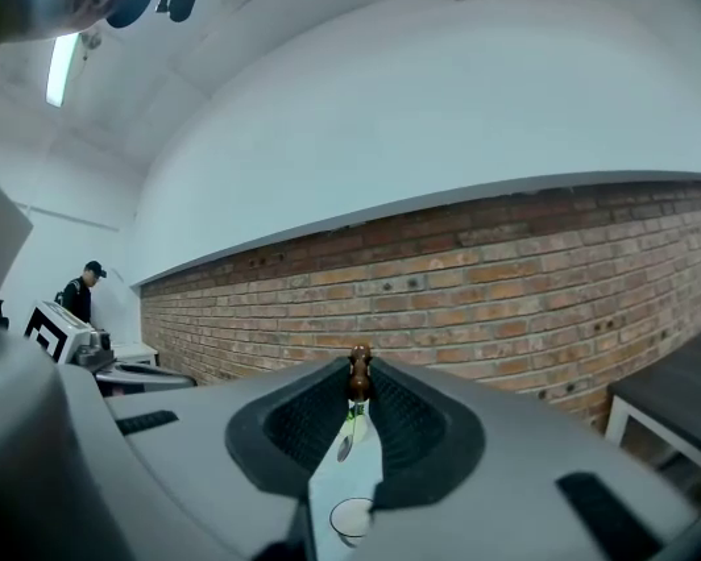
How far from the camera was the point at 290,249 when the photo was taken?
31.74 inches

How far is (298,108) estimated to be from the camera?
26.74 inches

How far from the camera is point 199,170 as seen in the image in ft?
3.266

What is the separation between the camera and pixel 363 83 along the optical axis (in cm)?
56.0

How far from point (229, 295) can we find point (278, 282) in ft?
1.187

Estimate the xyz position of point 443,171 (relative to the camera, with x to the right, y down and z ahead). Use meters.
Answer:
(0.245, -0.285, 0.448)

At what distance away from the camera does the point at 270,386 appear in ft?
0.226

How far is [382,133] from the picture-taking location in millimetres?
521

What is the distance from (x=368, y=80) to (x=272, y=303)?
99.8cm

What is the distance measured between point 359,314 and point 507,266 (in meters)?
0.493

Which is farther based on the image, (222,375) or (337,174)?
(222,375)

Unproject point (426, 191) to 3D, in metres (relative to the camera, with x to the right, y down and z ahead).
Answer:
(0.198, -0.231, 0.466)

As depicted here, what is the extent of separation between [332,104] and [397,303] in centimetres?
79.0

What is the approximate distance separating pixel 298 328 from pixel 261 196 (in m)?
0.541

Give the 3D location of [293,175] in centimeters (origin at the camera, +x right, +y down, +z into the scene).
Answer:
(-21.2, -37.7, 65.1)

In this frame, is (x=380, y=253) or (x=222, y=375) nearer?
(x=380, y=253)

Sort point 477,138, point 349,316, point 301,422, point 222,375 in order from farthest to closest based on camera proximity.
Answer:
point 222,375 > point 349,316 > point 477,138 > point 301,422

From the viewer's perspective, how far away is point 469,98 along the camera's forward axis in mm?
408

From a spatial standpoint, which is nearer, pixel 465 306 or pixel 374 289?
pixel 465 306

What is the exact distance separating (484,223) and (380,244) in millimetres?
341

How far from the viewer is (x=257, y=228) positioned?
0.705m

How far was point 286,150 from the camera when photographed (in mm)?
678

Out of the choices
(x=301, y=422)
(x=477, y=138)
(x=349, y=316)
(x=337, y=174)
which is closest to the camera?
(x=301, y=422)
